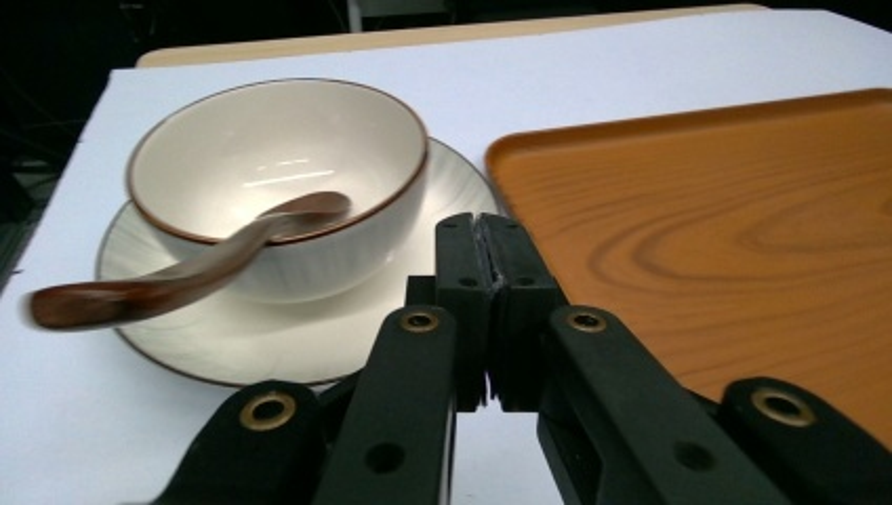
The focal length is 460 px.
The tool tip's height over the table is 9.0 centimeters.
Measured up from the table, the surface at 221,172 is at 4.4 centimeters.
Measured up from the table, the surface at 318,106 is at 6.2 centimeters.
